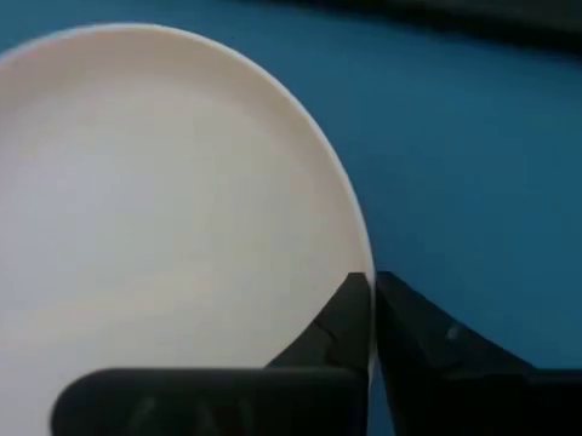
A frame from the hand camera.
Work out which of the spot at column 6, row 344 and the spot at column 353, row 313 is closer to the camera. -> The spot at column 353, row 313.
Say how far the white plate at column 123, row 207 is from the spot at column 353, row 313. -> 113 millimetres.
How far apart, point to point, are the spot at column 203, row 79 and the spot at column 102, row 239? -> 72 millimetres.
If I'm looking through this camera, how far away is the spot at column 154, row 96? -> 152 millimetres.
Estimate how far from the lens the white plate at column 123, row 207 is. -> 158 millimetres.
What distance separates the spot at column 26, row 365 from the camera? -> 157 millimetres.
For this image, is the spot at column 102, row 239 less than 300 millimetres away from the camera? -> Yes.
